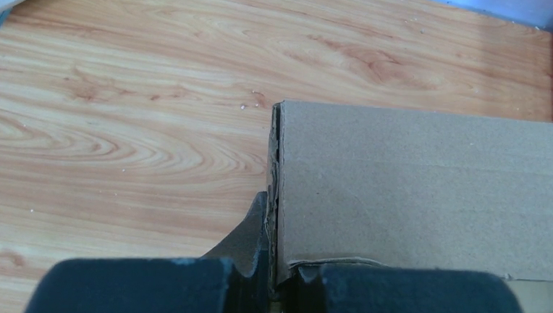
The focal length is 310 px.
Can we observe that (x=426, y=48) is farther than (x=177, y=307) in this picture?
Yes

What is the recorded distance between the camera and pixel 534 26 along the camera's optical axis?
498mm

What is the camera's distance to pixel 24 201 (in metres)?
0.28

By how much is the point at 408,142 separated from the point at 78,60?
1.207 ft

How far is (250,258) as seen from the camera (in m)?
0.08

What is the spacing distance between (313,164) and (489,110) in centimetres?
43.1

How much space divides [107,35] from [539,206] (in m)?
0.41

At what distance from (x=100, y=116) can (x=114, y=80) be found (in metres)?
0.04

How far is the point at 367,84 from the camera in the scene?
39.4cm

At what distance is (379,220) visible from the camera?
78mm

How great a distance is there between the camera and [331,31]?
417mm

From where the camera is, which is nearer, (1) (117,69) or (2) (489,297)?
(2) (489,297)

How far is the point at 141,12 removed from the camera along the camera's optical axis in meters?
0.38

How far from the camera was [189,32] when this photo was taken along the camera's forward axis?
378 mm

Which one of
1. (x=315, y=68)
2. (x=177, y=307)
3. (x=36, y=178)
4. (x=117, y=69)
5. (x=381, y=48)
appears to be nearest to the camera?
(x=177, y=307)

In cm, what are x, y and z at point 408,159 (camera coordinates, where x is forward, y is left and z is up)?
(8.8, -3.7, -0.1)

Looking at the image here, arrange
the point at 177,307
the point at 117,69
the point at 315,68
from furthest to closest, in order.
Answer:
1. the point at 315,68
2. the point at 117,69
3. the point at 177,307

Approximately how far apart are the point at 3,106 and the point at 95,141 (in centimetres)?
9.5

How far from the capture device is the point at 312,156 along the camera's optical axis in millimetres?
88

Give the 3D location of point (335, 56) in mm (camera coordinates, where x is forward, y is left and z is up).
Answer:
(402, -76, 127)

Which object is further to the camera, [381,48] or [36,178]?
[381,48]

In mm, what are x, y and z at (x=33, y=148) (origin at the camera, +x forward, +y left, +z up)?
(297, 231, 8)

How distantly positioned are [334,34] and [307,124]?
363 millimetres
